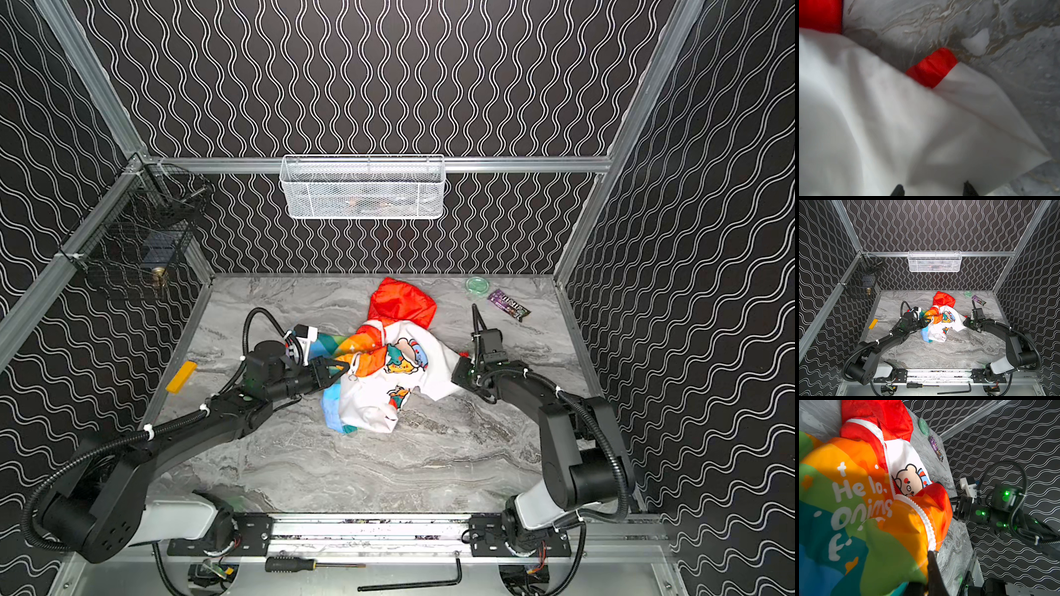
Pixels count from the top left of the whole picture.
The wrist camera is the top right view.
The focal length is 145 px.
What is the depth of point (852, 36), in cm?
16.5
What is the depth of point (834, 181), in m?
0.114
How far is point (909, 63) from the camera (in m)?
0.138
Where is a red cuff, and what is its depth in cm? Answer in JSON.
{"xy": [932, 68], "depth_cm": 10.6}
